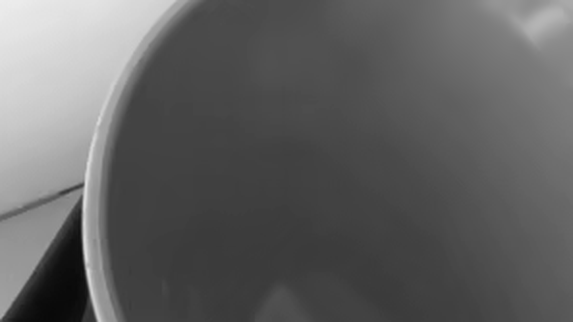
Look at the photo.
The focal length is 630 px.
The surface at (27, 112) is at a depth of 14 inches.
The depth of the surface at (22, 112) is 14 inches.
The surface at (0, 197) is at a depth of 16 inches.
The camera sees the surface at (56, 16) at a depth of 12 inches.
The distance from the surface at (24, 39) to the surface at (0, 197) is 5 inches.
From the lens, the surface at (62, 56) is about 13 inches away.
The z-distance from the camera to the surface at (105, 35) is 13 inches.
